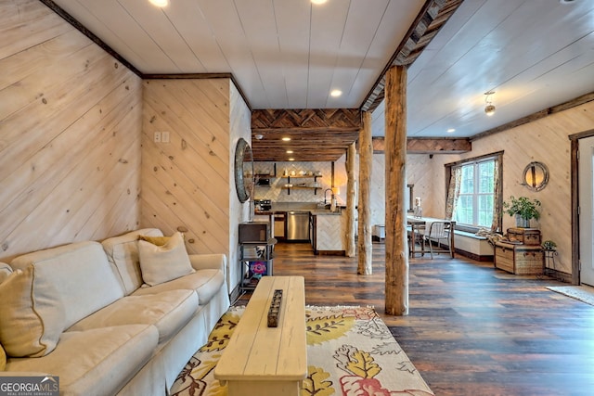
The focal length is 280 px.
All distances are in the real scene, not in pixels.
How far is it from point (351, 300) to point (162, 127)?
3.16 meters

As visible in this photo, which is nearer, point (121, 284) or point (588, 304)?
point (121, 284)

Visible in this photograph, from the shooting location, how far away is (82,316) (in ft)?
5.89

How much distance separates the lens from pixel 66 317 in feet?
5.44

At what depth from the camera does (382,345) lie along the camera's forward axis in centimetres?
242

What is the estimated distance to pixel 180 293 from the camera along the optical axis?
85.7 inches

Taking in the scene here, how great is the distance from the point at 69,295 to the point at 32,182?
88cm

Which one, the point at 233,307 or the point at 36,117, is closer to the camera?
the point at 36,117

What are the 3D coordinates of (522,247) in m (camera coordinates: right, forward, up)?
(3.78, 4.69, -0.83)

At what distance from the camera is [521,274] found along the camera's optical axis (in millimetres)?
4656

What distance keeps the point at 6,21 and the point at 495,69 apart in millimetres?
4353

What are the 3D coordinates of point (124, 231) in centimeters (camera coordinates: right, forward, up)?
(-188, 305, -36)

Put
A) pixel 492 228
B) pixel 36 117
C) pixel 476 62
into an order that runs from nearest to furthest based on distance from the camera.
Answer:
pixel 36 117 < pixel 476 62 < pixel 492 228

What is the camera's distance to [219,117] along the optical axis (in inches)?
133

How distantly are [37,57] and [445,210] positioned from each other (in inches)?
329

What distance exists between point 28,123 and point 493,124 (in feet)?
22.8

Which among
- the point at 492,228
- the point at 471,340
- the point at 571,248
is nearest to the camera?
the point at 471,340

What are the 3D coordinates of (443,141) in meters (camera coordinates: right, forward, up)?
(3.51, 6.71, 1.36)

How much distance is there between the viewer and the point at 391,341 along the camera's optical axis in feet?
8.14

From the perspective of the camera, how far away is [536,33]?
8.18 feet

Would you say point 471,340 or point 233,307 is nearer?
point 471,340

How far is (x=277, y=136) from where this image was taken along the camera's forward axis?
562 centimetres

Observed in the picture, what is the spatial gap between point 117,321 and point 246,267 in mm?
2511
